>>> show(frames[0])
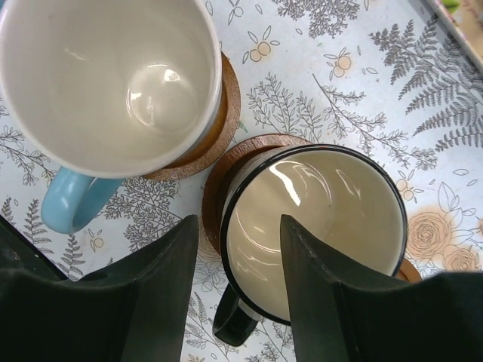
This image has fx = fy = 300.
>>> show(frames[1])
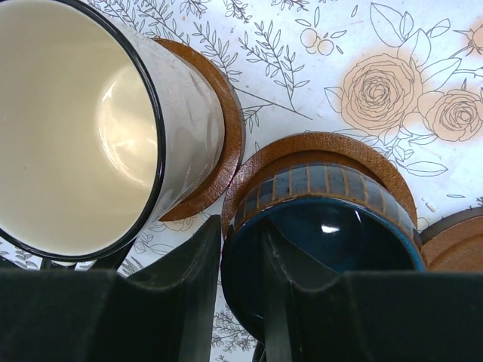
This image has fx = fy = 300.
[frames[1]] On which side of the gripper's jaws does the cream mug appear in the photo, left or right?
Left
